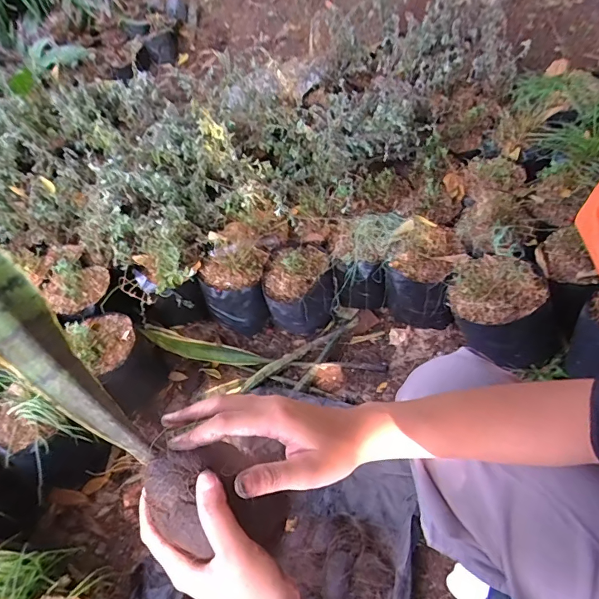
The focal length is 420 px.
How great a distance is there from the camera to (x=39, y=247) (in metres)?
1.01

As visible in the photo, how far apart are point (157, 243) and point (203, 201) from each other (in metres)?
0.17

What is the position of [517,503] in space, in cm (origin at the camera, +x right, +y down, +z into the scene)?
(19.2, 18.0, 37.1)

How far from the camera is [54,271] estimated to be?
2.837 feet

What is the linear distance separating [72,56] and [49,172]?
45.1 cm

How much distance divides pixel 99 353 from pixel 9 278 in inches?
21.74

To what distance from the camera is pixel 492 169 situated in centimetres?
86.6

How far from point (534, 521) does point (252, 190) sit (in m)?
0.74

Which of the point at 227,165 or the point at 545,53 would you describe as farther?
the point at 545,53

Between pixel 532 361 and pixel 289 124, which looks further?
pixel 289 124

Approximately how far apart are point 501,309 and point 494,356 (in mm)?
97

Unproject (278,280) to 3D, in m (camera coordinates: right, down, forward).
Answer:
(-0.043, -0.039, 0.859)

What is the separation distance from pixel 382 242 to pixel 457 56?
0.56 meters

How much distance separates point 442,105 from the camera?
1.01 meters

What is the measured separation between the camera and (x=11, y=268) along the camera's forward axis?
264mm

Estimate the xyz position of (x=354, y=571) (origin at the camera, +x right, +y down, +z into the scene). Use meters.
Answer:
(0.086, 0.419, 0.649)

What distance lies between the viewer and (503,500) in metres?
0.37

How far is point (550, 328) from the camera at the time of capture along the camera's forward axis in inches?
27.64

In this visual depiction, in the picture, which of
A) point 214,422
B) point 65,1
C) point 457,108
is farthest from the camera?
point 65,1

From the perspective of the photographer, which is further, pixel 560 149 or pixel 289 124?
pixel 289 124

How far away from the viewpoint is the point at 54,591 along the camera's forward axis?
581 millimetres

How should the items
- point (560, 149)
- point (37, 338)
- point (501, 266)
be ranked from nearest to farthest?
point (37, 338), point (501, 266), point (560, 149)

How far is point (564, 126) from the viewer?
0.86 metres
